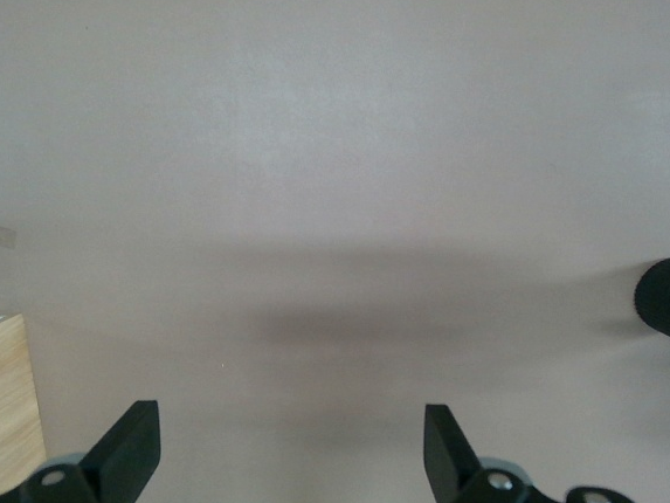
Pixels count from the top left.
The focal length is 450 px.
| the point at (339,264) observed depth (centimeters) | 54.3 |
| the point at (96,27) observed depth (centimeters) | 48.9 |
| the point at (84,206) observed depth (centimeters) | 52.3 |
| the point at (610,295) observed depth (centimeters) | 55.8 |
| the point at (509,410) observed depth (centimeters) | 58.2 |
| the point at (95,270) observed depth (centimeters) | 53.7 |
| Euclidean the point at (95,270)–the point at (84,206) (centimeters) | 7.8 |
